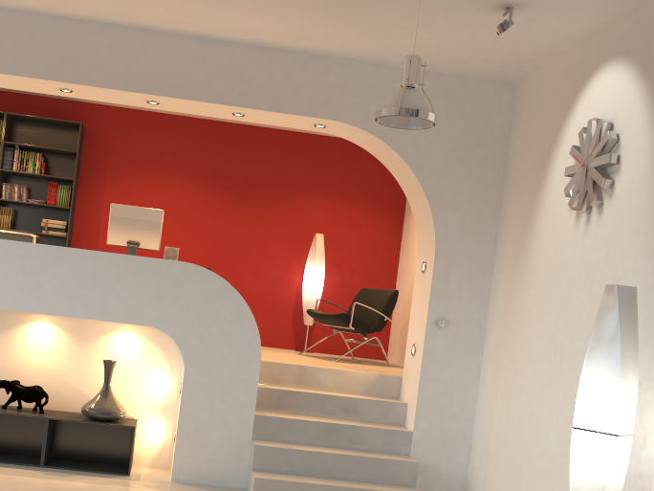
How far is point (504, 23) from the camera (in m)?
5.253
